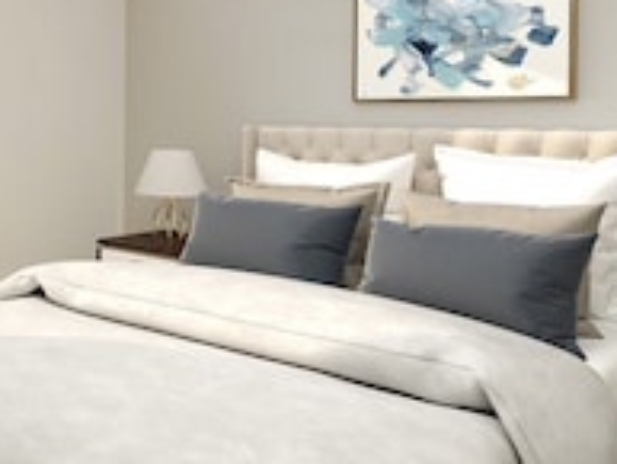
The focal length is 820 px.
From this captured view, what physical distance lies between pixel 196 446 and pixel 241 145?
294 cm

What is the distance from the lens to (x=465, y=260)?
269cm

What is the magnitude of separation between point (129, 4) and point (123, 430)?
12.2 feet

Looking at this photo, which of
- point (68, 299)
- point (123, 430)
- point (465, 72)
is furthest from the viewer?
point (465, 72)

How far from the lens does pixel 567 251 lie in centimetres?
269

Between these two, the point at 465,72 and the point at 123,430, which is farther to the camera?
the point at 465,72

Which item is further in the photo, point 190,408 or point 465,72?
point 465,72

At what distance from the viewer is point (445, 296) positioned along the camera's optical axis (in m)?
2.68

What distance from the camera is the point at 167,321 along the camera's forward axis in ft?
7.92

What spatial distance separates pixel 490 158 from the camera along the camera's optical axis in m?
3.47

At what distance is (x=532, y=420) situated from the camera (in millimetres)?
2002

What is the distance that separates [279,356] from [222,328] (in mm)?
191

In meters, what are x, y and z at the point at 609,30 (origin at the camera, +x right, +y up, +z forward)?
(1.11, 0.80, 3.55)

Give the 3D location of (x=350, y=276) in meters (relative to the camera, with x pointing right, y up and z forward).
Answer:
(0.13, -0.17, 3.51)

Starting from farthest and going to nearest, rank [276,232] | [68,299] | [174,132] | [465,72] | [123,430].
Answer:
1. [174,132]
2. [465,72]
3. [276,232]
4. [68,299]
5. [123,430]

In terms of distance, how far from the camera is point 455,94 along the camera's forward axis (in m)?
3.81

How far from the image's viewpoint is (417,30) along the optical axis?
12.7 ft

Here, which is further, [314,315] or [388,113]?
[388,113]

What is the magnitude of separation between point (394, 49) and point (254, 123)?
88cm

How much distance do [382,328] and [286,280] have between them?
0.70 m

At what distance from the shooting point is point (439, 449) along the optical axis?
1.79m

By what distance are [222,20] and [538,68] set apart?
1.68m

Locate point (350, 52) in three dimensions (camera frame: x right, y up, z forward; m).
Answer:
(0.17, 0.87, 4.08)
